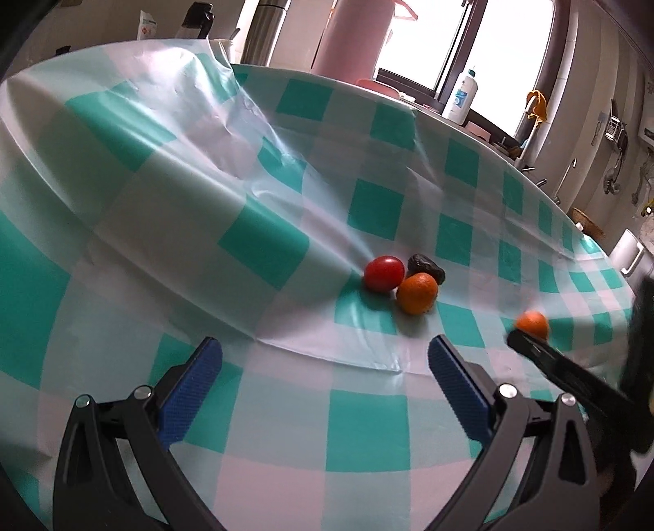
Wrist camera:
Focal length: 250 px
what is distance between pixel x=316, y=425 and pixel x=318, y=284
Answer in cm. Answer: roughly 10.1 cm
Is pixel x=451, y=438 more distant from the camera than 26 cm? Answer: No
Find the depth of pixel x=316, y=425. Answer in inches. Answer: 5.1 in from the camera.
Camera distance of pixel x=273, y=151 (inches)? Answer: It's about 8.6 in away.
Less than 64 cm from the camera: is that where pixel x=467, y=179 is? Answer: Yes
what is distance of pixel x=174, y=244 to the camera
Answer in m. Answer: Somewhere near 0.107 m.
